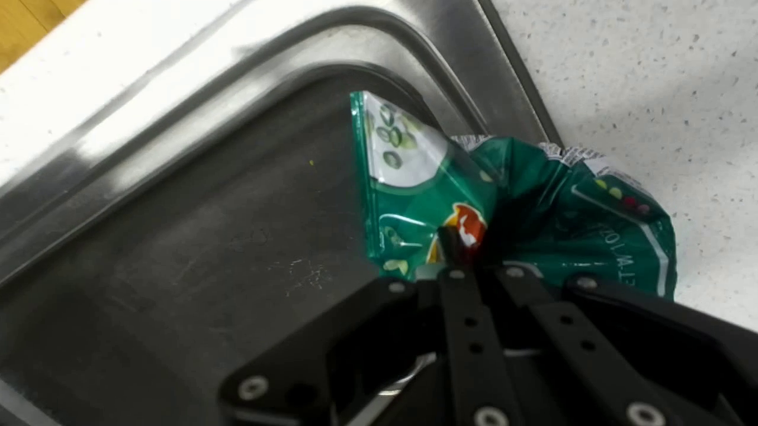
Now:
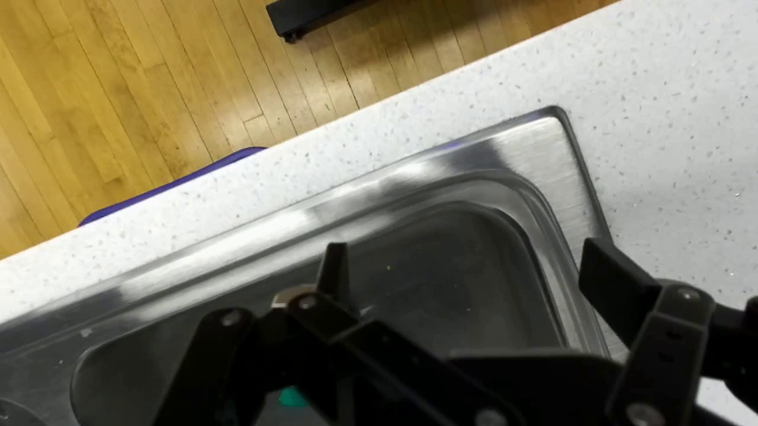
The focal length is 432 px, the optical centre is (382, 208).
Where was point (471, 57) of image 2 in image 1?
out of view
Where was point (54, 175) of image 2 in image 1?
hidden
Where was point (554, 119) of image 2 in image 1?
out of view
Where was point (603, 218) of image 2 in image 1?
[514, 48]
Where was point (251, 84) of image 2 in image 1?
out of view
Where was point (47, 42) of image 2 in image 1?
out of view
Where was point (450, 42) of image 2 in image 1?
out of view
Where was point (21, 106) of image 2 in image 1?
out of view
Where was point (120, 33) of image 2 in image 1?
out of view
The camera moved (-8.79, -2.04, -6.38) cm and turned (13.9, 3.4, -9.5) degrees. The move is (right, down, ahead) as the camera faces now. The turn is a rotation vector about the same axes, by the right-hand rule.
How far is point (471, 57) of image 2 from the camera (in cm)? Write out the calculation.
Match in image 1: out of view, so can't triangulate
Estimated depth ~ 109.9 cm
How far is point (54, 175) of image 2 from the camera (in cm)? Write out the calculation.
Match in image 1: hidden, so can't triangulate
Estimated depth ~ 116.7 cm
